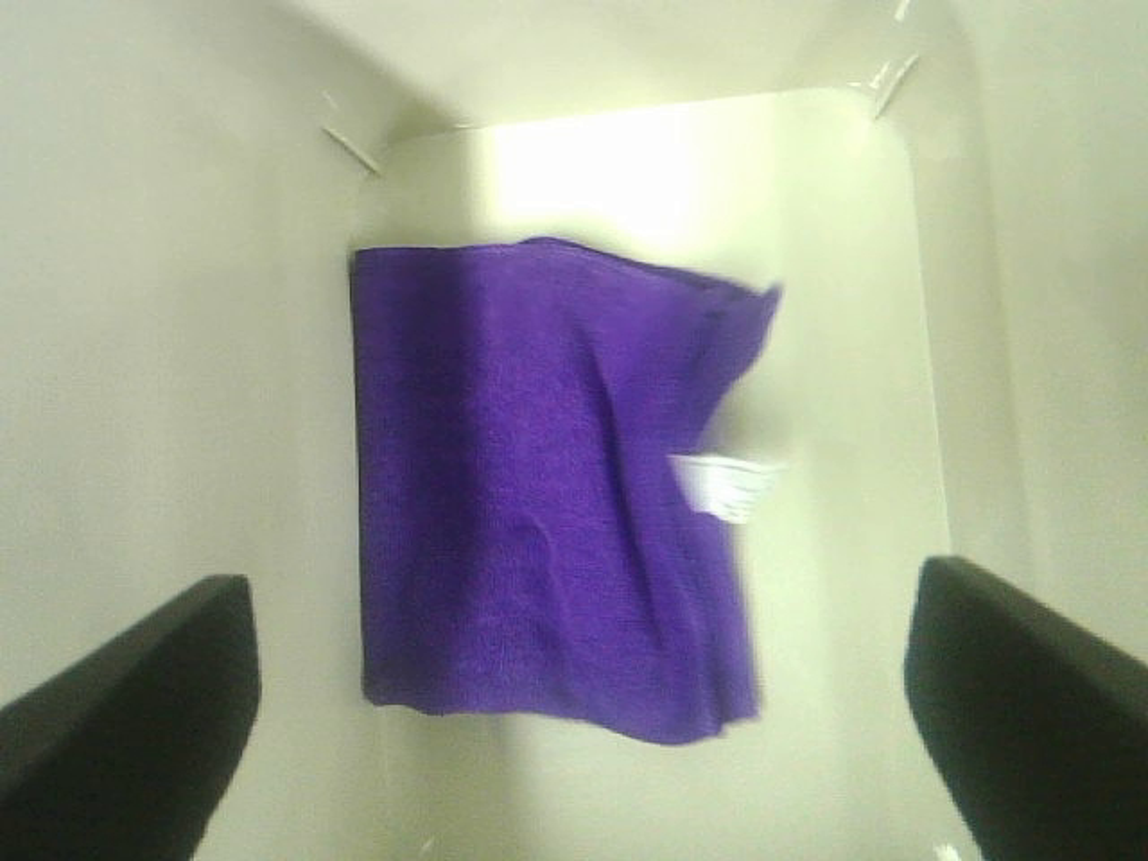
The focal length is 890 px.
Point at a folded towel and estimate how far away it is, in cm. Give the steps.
Location: (549, 495)
Opposite edges: (543, 714), (568, 241)
Span in the image = √((568 - 543)² + (714 - 241)²) = 474 px
Real span ≈ 18.3 cm
Distance from the camera = focal length · real span / span in the image = 890 · 18.3 / 474 = 34.4 cm
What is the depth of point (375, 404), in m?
0.362
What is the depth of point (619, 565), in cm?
34.0
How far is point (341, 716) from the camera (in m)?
0.348
